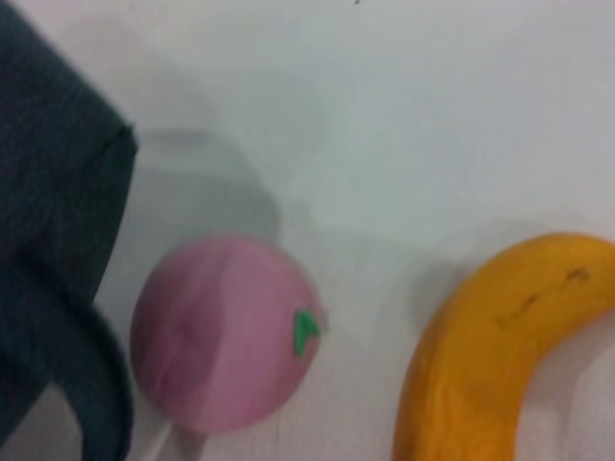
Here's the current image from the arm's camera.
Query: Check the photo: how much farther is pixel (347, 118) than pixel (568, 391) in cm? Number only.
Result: 5.7
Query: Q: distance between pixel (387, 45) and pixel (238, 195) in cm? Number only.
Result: 10.0
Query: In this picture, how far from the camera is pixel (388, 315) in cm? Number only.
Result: 22.2
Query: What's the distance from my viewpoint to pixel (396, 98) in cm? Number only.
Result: 26.6
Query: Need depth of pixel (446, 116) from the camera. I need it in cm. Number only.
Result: 25.9
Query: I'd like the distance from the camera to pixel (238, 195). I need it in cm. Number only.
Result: 25.1
